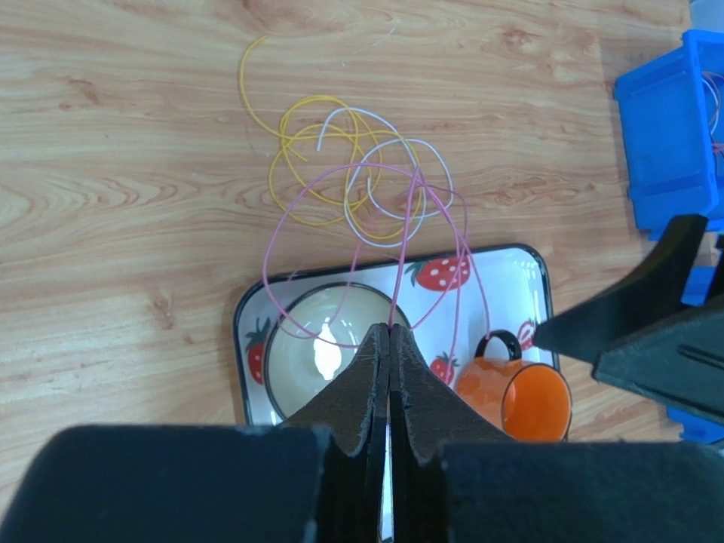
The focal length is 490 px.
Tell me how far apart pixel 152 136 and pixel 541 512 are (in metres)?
0.44

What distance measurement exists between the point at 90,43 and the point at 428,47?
0.32 metres

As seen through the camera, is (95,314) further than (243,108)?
No

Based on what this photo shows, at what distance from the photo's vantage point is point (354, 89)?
487 millimetres

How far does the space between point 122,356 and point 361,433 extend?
14.87 inches

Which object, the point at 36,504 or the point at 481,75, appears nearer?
the point at 36,504

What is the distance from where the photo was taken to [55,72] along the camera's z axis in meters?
0.39

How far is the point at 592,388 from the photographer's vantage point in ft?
1.96

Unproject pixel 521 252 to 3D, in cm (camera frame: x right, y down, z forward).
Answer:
(18.1, -2.2, 54.3)

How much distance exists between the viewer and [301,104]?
1.525ft

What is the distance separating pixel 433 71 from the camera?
1.725 feet

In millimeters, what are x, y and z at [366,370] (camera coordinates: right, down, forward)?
(1, 21, 103)

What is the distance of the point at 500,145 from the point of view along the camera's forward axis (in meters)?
0.56

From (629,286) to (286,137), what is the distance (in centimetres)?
31.7

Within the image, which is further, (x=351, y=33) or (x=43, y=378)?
(x=351, y=33)

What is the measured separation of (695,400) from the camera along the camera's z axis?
0.19 m

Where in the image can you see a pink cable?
(268,254)

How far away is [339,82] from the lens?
1.581ft

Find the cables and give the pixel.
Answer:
(372, 186)
